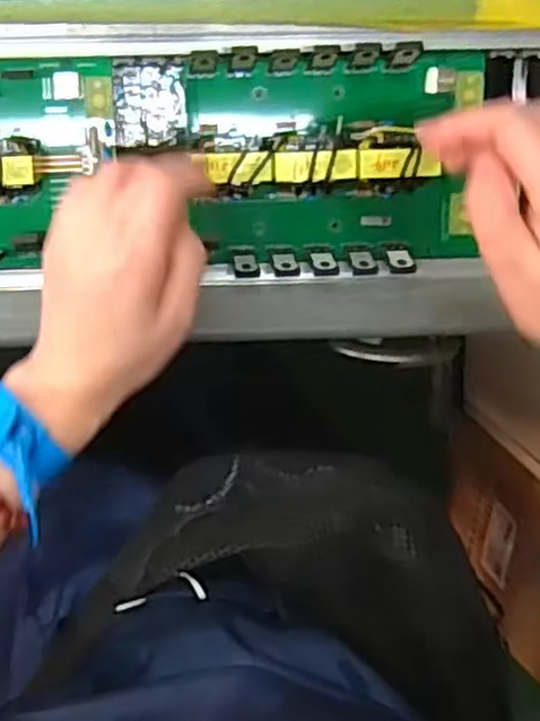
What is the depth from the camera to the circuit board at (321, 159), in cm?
45.9
